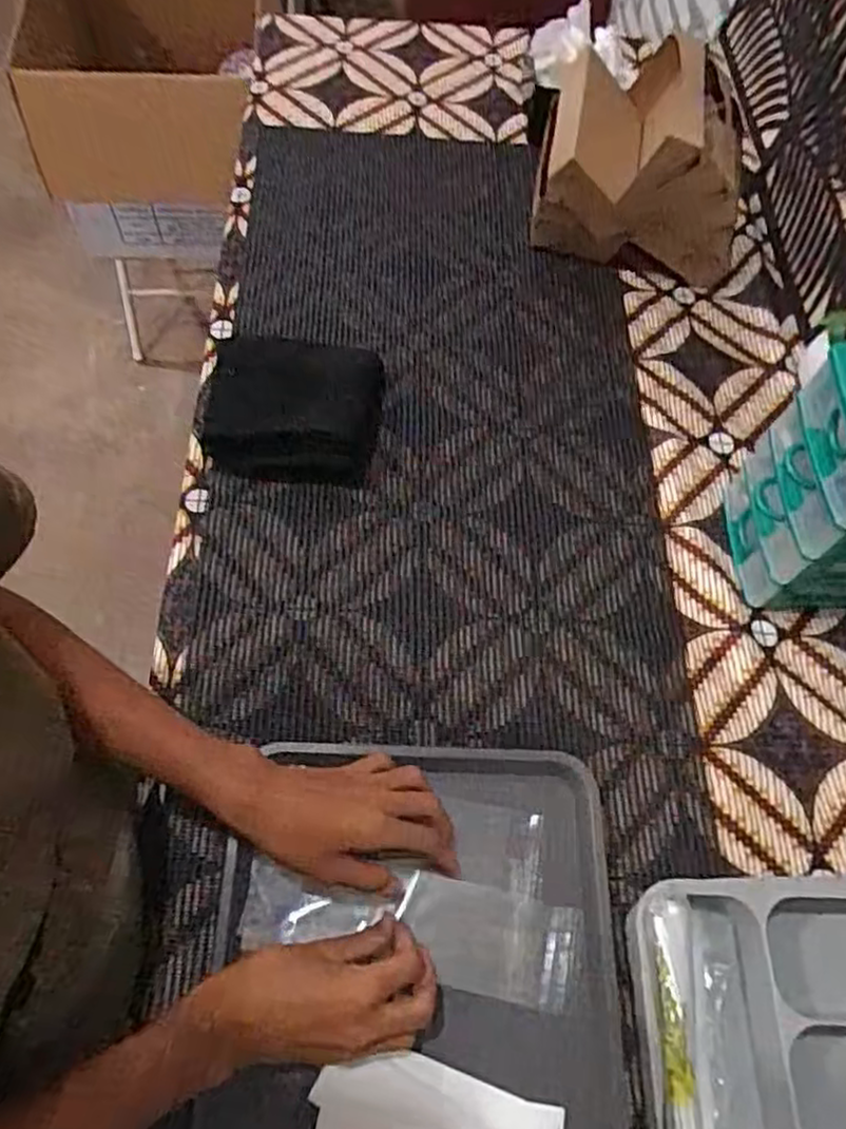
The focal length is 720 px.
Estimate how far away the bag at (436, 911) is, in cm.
52.1
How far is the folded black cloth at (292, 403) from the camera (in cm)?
70.3
